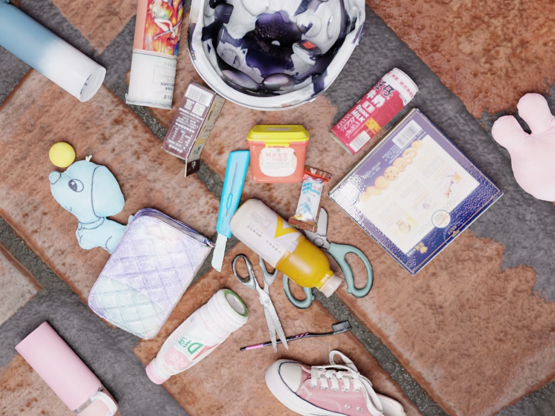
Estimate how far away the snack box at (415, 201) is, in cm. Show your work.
Endpoints: (371, 237), (459, 149)
Physical span ~ 18.7 cm
Span in the image = sqrt((459 - 371)**2 + (237 - 149)**2) = 124 px
Focal length ~ 530 px
Distance = focal length * physical span / span in the image = 530 * 18.7 / 124 = 79.9 cm
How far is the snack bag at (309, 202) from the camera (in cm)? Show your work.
Endpoints: (319, 169), (301, 229)
Physical span ~ 9.6 cm
Span in the image = sqrt((319 - 301)**2 + (229 - 169)**2) = 63 px
Distance = focal length * physical span / span in the image = 530 * 9.6 / 63 = 80.8 cm
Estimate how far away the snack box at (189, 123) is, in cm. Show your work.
Endpoints: (217, 94), (185, 176)
Physical span ~ 13.1 cm
Span in the image = sqrt((217 - 185)**2 + (176 - 94)**2) = 88 px
Distance = focal length * physical span / span in the image = 530 * 13.1 / 88 = 78.9 cm
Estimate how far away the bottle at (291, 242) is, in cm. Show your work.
Endpoints: (236, 210), (336, 289)
Physical span ~ 19.5 cm
Span in the image = sqrt((336 - 236)**2 + (289 - 210)**2) = 127 px
Distance = focal length * physical span / span in the image = 530 * 19.5 / 127 = 81.4 cm
